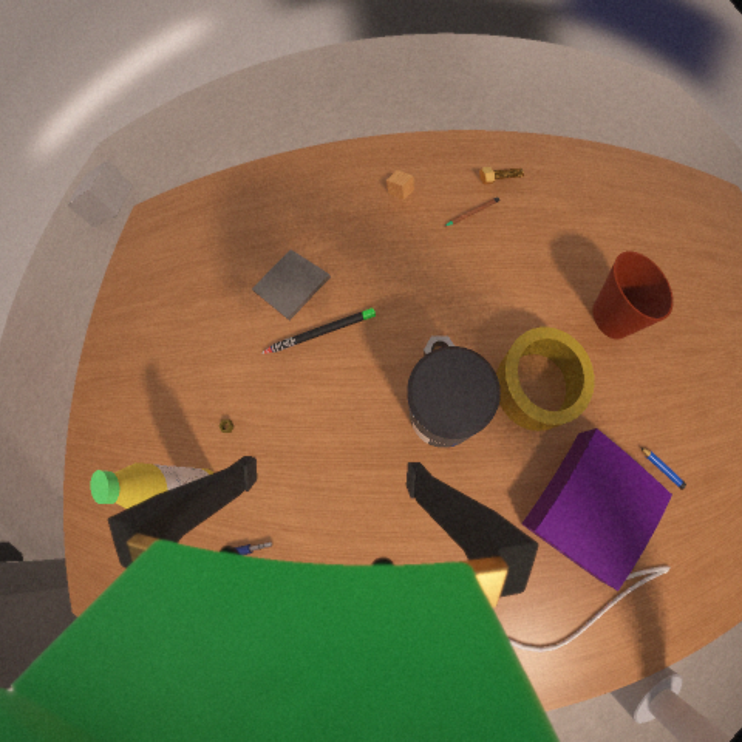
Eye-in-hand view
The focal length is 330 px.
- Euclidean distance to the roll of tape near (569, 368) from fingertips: 30 cm.
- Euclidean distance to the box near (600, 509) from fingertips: 28 cm.
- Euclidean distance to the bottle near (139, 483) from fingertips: 22 cm.
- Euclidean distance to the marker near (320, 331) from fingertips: 26 cm.
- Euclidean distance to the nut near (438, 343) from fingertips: 25 cm.
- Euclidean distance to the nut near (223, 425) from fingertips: 29 cm.
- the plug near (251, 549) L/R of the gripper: Left.
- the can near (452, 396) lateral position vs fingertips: 8 cm right.
